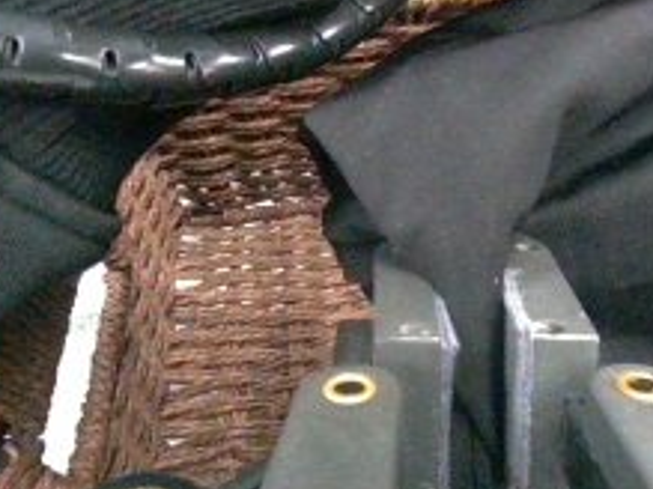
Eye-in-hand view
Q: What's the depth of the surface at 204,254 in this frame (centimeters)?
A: 32.8 cm
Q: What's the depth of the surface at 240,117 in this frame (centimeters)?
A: 30.4 cm
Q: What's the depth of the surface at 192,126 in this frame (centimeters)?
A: 30.6 cm
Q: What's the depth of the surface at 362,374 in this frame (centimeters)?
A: 7.2 cm
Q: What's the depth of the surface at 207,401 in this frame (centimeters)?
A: 27.3 cm
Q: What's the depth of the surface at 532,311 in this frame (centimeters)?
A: 8.0 cm
